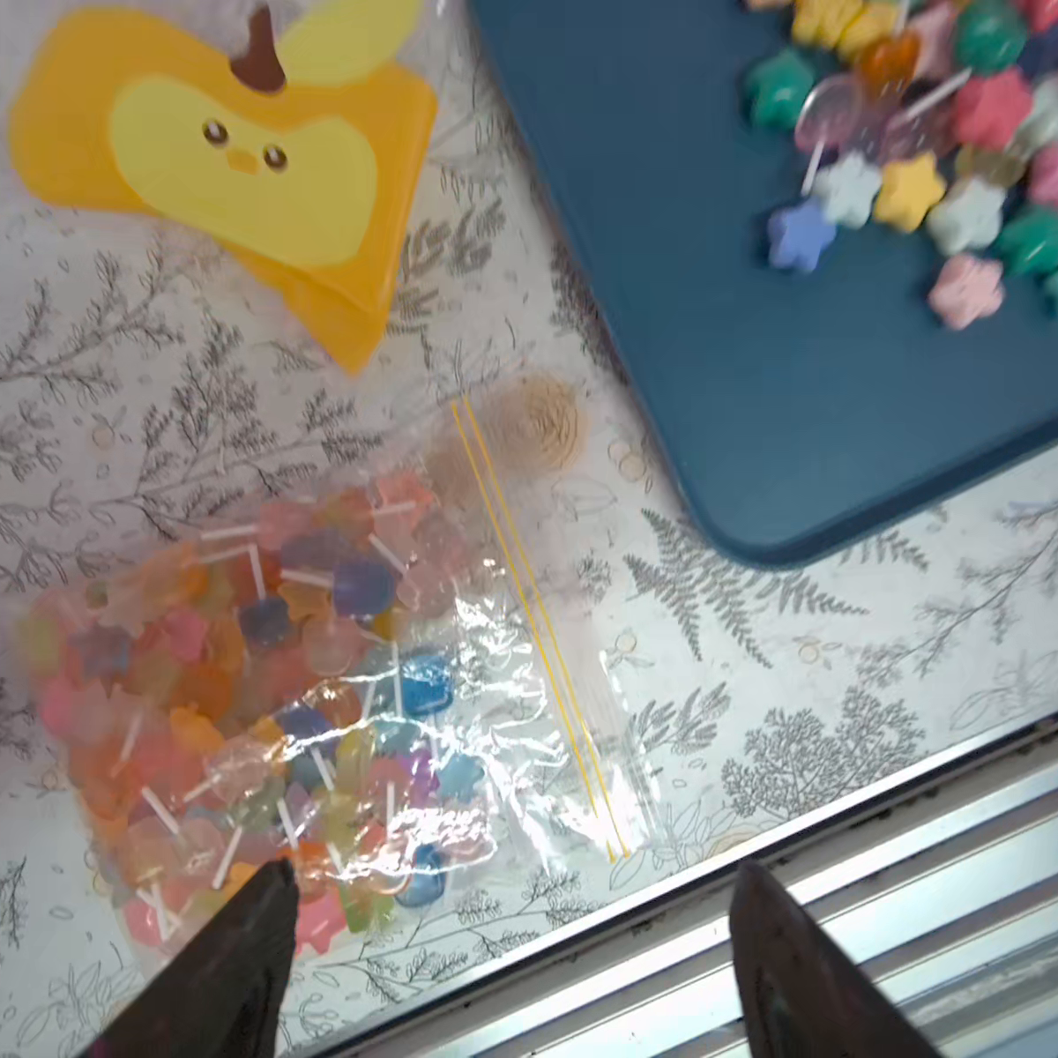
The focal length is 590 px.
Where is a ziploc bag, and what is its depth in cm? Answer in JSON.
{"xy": [322, 692], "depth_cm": 22.5}
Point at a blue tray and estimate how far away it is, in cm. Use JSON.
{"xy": [828, 413], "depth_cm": 22.9}
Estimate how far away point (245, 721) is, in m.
0.22
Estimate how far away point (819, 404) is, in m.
0.23
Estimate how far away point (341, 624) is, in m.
0.23
